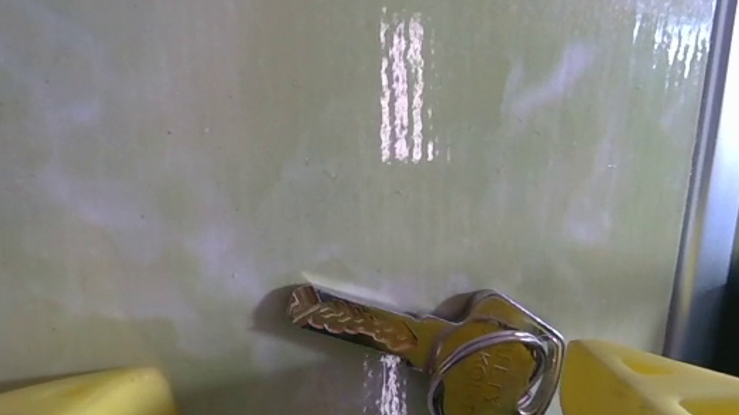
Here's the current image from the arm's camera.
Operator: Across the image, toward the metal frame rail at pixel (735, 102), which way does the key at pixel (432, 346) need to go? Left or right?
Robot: Right.
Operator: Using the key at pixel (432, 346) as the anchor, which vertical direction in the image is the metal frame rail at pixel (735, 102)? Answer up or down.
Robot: Up.
